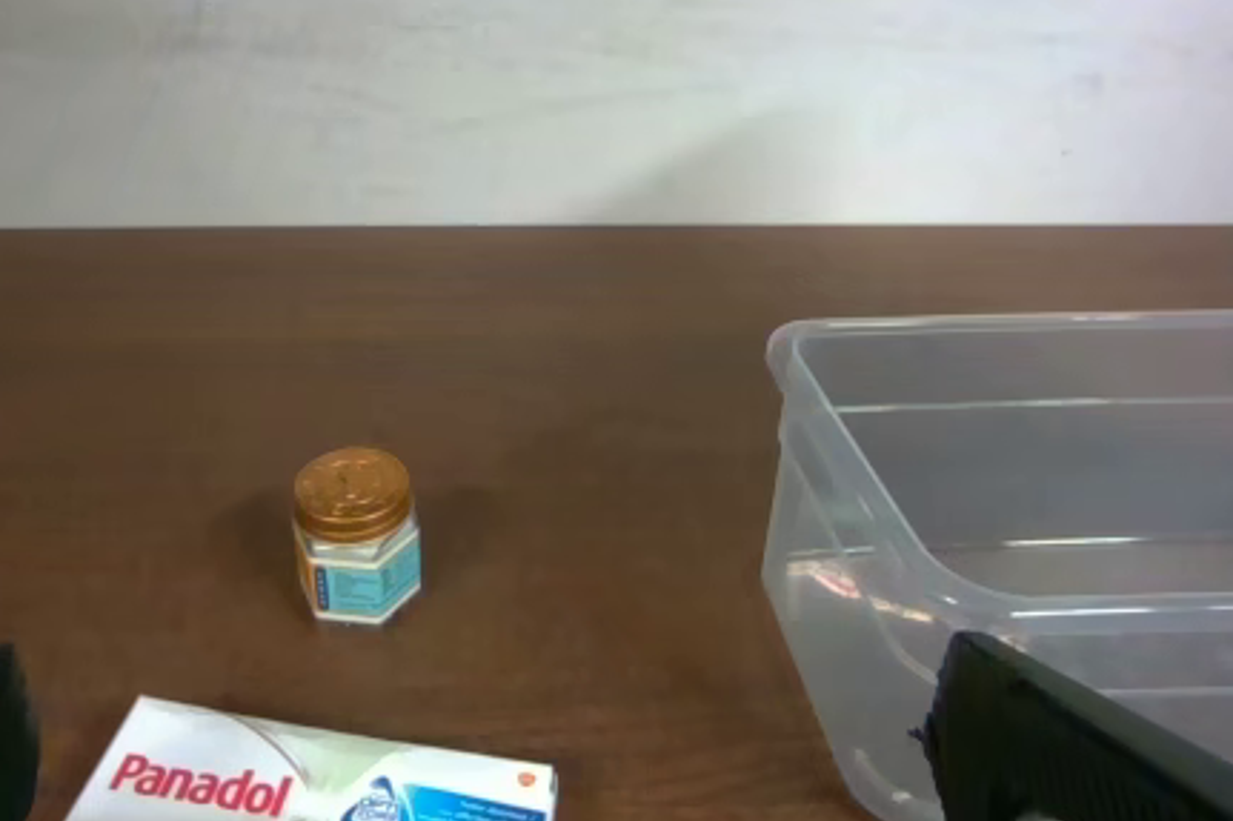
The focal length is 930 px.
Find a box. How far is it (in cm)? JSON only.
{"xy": [224, 790], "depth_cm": 23.8}
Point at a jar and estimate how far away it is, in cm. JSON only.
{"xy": [353, 487], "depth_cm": 30.9}
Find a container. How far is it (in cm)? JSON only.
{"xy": [1091, 484], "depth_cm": 35.2}
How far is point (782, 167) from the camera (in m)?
0.62
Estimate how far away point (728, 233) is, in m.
0.62
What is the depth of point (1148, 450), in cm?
34.5
